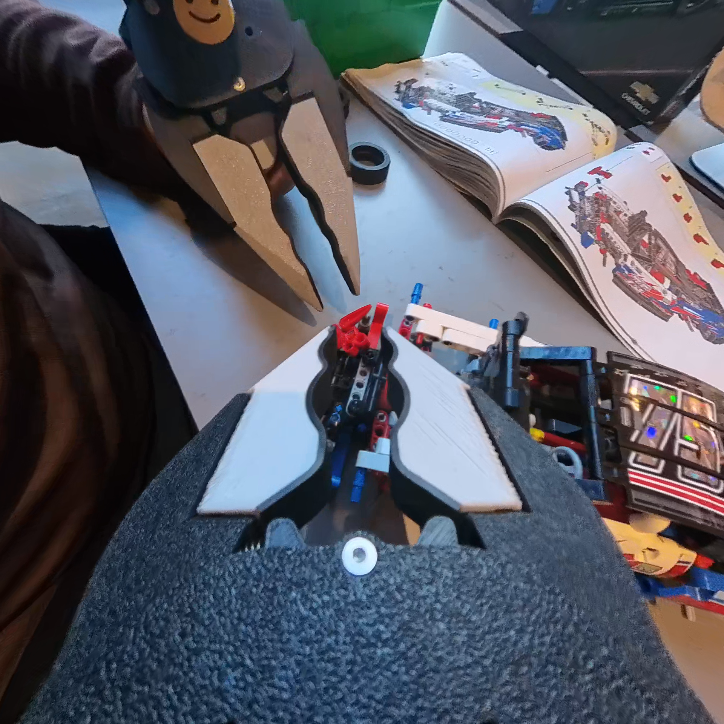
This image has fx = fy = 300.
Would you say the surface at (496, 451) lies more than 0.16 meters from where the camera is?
nope

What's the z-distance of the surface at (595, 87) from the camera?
The depth is 0.442 meters.

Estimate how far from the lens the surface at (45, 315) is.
About 0.187 meters from the camera.

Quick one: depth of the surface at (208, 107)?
Close to 0.147 meters.

